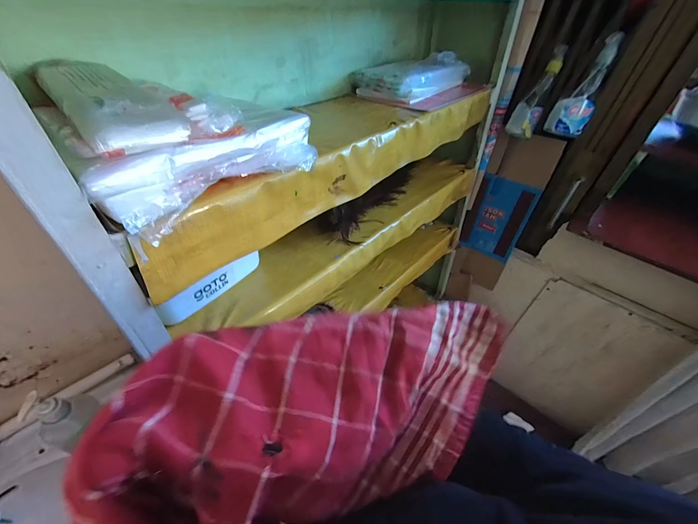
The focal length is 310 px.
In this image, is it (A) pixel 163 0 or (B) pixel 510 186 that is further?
(B) pixel 510 186

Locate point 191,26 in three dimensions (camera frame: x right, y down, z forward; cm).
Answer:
(-21.6, -32.3, 41.9)

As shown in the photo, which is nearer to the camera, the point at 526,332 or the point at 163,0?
the point at 163,0

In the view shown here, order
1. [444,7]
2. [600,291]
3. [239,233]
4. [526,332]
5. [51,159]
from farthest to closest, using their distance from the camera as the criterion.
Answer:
[526,332], [600,291], [444,7], [239,233], [51,159]

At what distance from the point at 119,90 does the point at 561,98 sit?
3.060 feet

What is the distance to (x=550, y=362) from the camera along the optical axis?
1.151m

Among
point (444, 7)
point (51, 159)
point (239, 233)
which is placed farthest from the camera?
point (444, 7)

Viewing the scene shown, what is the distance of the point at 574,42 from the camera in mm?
751

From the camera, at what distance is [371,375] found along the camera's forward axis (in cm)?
26.6

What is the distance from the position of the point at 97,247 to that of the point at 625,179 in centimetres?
146.5

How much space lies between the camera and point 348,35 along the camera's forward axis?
635 millimetres

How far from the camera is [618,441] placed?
3.661 feet

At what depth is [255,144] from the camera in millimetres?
336

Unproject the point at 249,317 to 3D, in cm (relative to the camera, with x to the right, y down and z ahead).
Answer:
(-15.6, 8.8, 47.8)

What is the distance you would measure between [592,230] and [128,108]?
104.3 cm

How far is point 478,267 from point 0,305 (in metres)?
1.177

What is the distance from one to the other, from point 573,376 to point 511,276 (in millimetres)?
453

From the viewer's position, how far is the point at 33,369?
48.8 centimetres

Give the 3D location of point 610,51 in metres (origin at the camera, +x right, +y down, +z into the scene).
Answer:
(0.603, -0.483, 0.704)

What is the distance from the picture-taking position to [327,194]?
1.497 ft

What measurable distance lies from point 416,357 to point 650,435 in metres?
1.339

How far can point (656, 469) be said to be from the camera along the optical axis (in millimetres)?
1081

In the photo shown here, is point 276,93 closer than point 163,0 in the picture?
No
